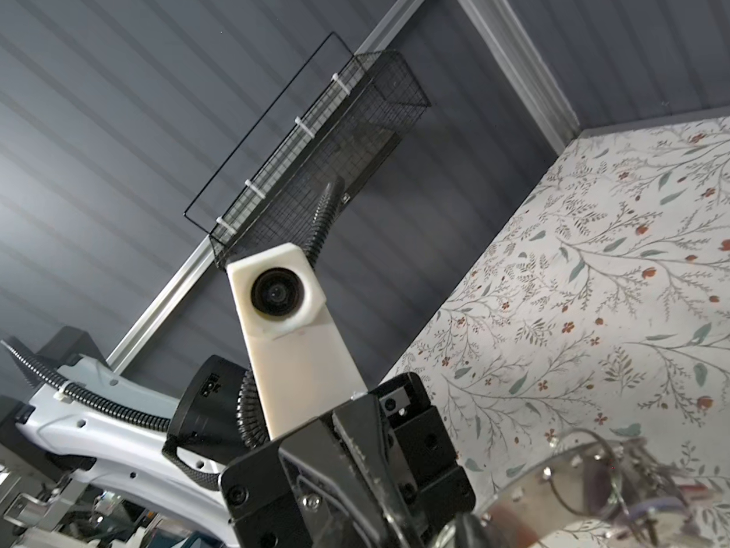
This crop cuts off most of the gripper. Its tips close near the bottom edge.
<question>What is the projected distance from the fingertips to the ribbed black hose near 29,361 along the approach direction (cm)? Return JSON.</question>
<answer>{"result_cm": 21.8}</answer>
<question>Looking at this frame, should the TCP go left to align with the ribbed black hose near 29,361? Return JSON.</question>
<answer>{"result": true}</answer>
